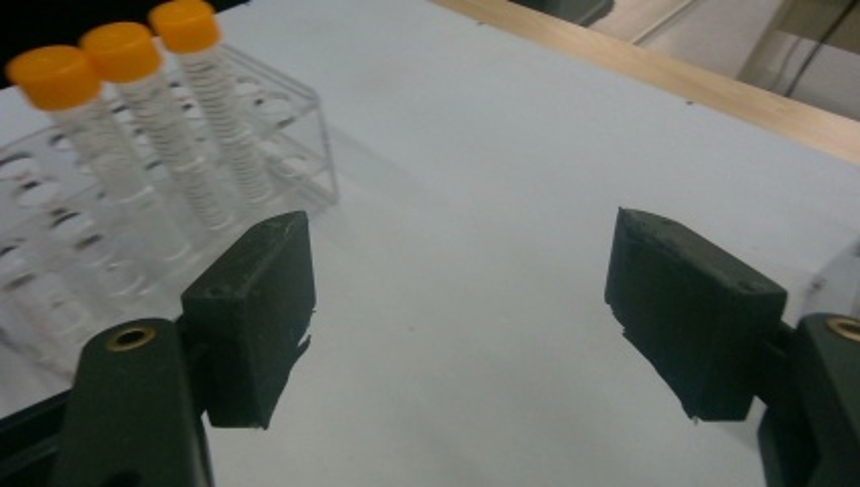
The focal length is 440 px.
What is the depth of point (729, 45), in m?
1.889
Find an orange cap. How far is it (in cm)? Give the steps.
Position in the image: (51, 74)
Endpoints: (42, 48), (62, 108)
Size in pixels = √((62 − 42)² + (108 − 48)²) = 63 px
Actual size ≈ 2.0 cm
Depth = focal length × actual size / size in pixels = 440 × 2.0 / 63 = 14.0 cm
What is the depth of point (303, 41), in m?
0.390
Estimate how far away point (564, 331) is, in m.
0.212
